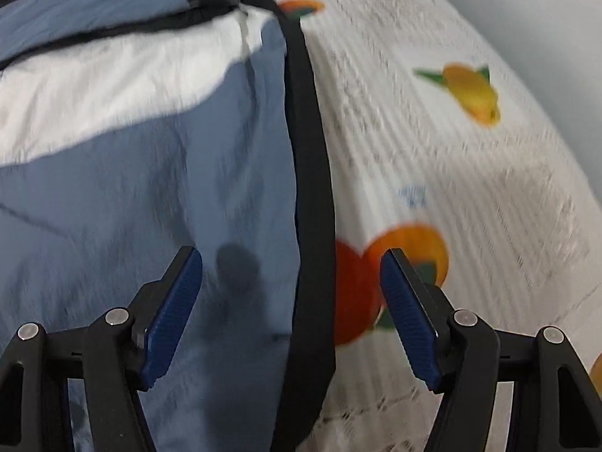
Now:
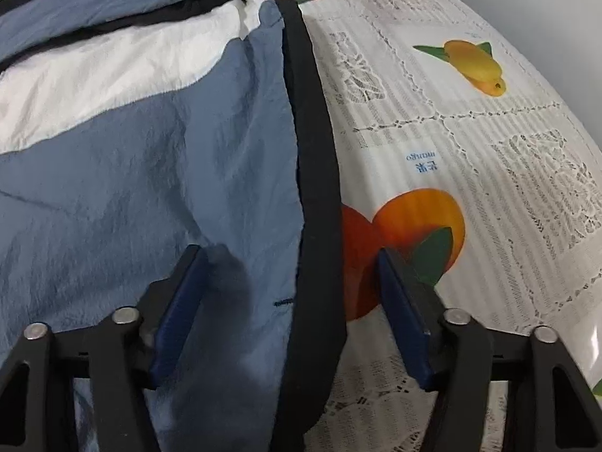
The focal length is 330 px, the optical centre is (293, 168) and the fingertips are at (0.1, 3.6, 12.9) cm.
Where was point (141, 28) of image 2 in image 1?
[142, 38]
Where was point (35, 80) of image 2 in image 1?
[34, 88]
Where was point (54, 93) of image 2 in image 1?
[54, 104]
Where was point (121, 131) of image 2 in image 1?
[124, 154]
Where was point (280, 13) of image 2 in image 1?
[283, 36]
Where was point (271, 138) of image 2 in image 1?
[271, 173]
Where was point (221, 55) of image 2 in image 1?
[223, 77]
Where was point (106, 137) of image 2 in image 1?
[109, 159]
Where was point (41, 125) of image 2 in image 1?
[43, 137]
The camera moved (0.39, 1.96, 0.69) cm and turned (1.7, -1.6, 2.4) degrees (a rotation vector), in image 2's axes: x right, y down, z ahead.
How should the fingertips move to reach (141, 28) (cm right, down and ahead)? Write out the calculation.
Match in image 1: (142, 38)
Lens distortion: too large to triangulate
Depth by eye: about 21.8 cm
Right of the camera: about -11.6 cm
Down from the camera: about -10.7 cm
From the fingertips = (right, down, depth) - fingertips = (-11.6, -10.7, 21.8) - (0.1, 3.6, 12.9) = (-11.7, -14.3, 8.9) cm
Would closing now pinch that exact spot? no
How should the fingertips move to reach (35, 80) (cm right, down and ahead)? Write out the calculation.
Match in image 1: (34, 88)
Lens distortion: too large to triangulate
Depth by eye: about 18.6 cm
Right of the camera: about -19.4 cm
Down from the camera: about -6.6 cm
From the fingertips = (right, down, depth) - fingertips = (-19.4, -6.6, 18.6) - (0.1, 3.6, 12.9) = (-19.5, -10.2, 5.7) cm
Would closing now pinch that exact spot? no
